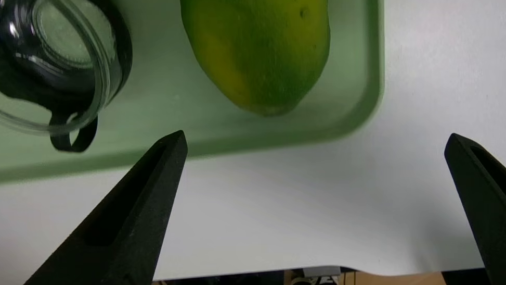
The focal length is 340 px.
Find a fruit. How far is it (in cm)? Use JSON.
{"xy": [257, 38], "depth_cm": 12.7}
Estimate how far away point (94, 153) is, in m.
0.237
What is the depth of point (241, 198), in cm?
26.0
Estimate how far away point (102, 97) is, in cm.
15.8
